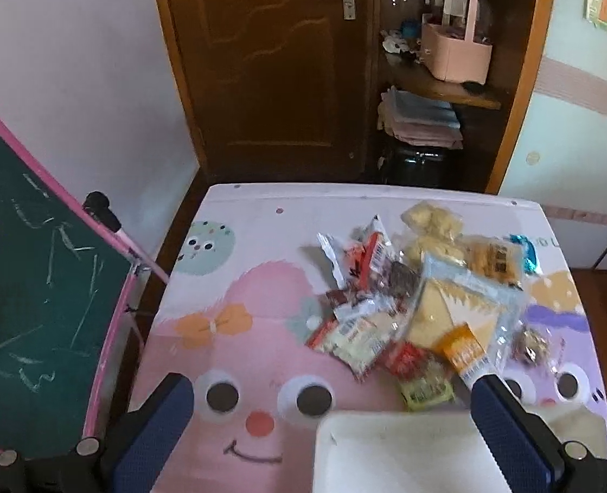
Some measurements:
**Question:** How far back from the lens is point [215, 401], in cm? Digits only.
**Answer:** 36.5

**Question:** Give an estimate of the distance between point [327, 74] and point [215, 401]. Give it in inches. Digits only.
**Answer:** 52.7

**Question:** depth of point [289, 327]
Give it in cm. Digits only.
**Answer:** 42.5

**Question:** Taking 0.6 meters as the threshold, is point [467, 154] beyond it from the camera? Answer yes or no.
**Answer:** Yes.

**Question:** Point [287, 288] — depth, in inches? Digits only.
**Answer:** 18.4

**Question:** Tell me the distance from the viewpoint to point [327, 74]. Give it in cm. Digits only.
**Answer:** 130.3

